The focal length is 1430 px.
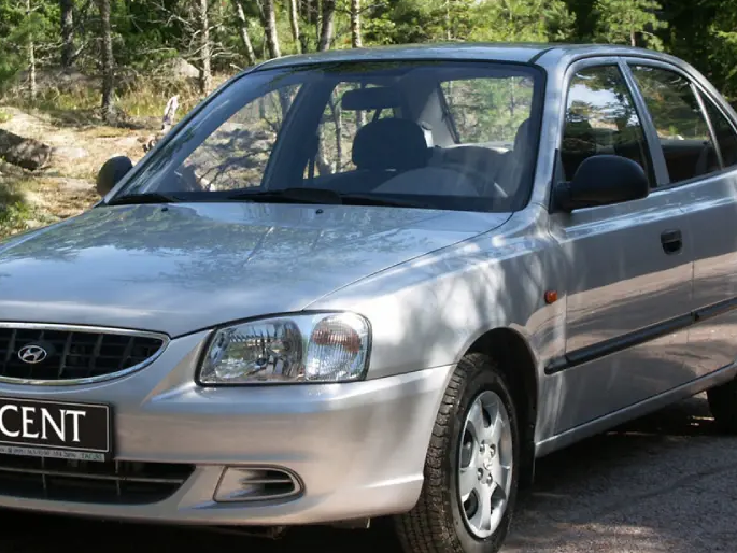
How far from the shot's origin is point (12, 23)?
29.9 m

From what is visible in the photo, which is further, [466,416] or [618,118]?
[618,118]

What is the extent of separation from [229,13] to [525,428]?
131 feet

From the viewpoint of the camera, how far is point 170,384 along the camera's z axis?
3844 mm

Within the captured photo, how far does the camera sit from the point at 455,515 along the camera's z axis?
14.1 ft

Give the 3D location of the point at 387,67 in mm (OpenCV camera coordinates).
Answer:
(76, -826, 5652)

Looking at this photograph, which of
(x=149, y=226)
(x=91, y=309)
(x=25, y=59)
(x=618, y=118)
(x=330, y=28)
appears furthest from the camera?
(x=330, y=28)

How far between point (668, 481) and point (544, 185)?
4.77 feet

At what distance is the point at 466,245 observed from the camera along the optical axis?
452 cm

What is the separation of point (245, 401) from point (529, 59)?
229cm

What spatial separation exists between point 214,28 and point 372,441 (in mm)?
37053

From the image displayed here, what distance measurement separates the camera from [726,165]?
6555mm

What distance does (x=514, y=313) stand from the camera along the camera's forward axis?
181 inches

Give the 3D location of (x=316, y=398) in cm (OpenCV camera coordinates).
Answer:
(-14, 33, 385)

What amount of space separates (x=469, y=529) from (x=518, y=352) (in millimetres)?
649

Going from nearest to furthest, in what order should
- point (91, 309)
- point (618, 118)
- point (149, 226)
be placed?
point (91, 309) < point (149, 226) < point (618, 118)

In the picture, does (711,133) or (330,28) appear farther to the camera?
(330,28)

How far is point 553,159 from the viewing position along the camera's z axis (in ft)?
17.0

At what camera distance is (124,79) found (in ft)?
117

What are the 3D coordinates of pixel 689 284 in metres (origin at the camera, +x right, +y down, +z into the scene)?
(1.31, 0.03, 5.88)

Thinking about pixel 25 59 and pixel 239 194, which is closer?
pixel 239 194

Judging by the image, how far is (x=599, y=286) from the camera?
5217mm

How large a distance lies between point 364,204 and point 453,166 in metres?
0.40
